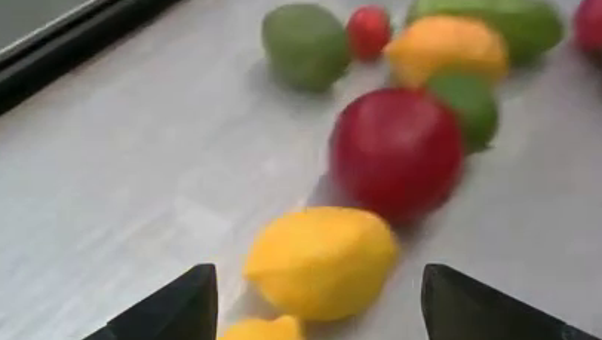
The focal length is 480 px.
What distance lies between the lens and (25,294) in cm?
20.8

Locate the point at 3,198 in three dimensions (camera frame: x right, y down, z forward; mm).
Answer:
(-152, 14, 236)

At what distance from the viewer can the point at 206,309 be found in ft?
0.291

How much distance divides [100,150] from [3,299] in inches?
3.67

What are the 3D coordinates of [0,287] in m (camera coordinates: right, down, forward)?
(-0.138, 0.053, 0.208)

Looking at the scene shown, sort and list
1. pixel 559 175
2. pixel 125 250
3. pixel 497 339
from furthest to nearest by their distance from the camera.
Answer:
pixel 559 175 > pixel 125 250 > pixel 497 339

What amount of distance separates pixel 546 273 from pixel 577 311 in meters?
0.023

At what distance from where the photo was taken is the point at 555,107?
14.12 inches

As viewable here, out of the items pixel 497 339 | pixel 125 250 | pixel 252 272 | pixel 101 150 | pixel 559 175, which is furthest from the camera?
pixel 559 175

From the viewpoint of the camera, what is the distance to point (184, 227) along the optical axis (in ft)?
0.798

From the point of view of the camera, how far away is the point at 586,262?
10.80 inches

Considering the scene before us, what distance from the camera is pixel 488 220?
0.282 m

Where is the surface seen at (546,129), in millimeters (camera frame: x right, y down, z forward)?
(168, -27, 340)

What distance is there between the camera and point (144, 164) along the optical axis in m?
0.264

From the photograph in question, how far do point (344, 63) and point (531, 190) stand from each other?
14.1cm

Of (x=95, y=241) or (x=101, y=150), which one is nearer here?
(x=95, y=241)

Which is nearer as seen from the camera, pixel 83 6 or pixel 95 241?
pixel 95 241

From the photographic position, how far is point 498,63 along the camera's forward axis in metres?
0.317

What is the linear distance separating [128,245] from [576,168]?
282mm

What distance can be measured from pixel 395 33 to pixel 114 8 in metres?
0.204

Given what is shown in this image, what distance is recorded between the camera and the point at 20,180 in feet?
0.800

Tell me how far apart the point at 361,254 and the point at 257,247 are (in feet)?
0.143

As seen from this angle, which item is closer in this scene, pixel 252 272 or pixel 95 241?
pixel 252 272
